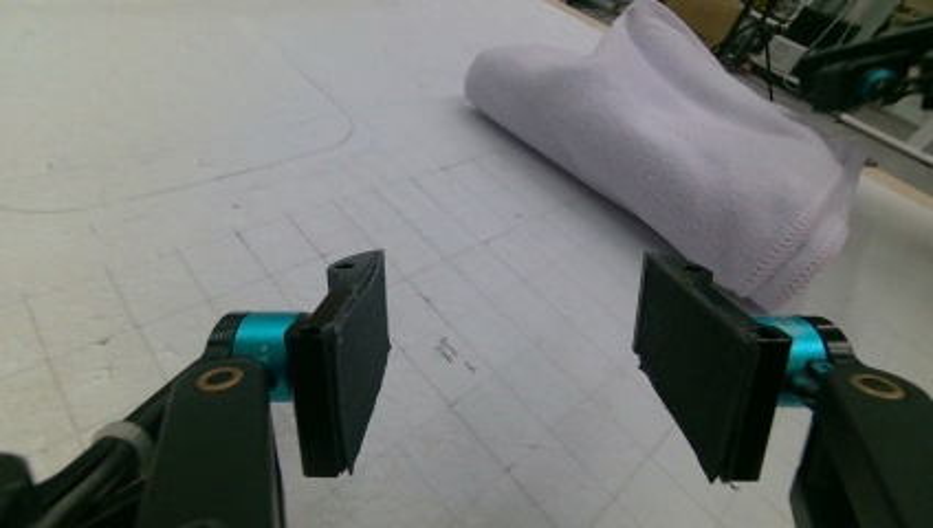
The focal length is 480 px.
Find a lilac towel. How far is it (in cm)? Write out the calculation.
Location: (698, 155)
Opposite edges: (561, 51), (838, 250)
Apparent size = √((838 − 561)² + (250 − 51)²) = 341 px
True size ≈ 15.4 cm
Depth = focal length × true size / apparent size = 480 × 15.4 / 341 = 21.7 cm
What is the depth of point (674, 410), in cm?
8.8
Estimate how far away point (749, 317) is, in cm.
7.5
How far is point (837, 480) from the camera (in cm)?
6.3
